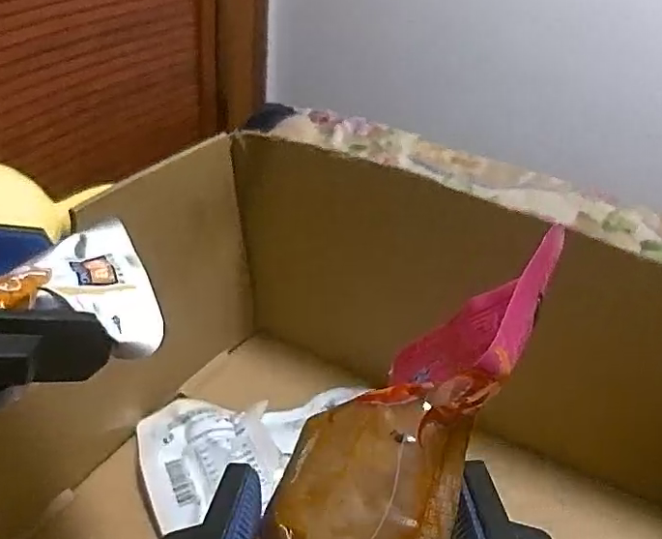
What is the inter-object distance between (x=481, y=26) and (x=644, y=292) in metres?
1.812

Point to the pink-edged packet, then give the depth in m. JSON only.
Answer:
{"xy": [369, 536], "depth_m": 0.090}

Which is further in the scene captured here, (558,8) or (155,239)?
(558,8)

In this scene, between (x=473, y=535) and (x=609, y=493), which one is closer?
(x=473, y=535)

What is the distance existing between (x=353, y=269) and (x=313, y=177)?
0.049 meters

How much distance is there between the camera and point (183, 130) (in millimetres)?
1190

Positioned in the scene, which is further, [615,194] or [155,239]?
[615,194]

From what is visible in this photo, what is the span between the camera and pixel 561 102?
1.780 m

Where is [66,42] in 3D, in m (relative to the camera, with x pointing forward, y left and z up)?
(0.856, 0.431, 0.378)

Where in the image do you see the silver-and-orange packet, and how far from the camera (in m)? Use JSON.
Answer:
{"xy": [99, 284], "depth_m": 0.162}

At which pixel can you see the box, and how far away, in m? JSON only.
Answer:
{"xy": [562, 304], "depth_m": 0.242}

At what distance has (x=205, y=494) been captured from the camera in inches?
9.41

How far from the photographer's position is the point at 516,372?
268mm

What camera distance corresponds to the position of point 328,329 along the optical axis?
0.322 m

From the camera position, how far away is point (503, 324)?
0.099 meters

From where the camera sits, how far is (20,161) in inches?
33.62

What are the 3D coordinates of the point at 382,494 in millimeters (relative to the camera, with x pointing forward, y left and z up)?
(94, -8, -37)

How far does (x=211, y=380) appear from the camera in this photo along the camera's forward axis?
316 millimetres

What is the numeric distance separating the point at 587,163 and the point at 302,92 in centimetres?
110.1

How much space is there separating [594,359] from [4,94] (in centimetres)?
87.9
